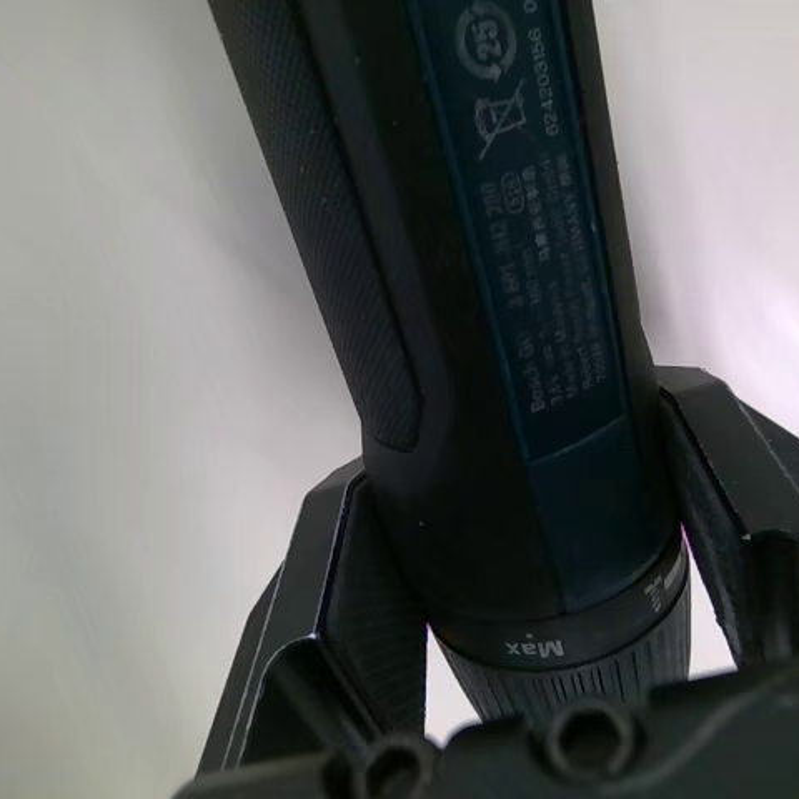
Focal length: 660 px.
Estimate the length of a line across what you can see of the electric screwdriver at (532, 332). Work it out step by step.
Physical span ≈ 3.1 cm
Edges: (342, 365), (638, 314)
Span in the image = √((638 − 342)² + (365 − 314)²) = 300 px
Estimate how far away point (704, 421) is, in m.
0.072
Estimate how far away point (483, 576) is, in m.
0.074
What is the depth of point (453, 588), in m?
0.076
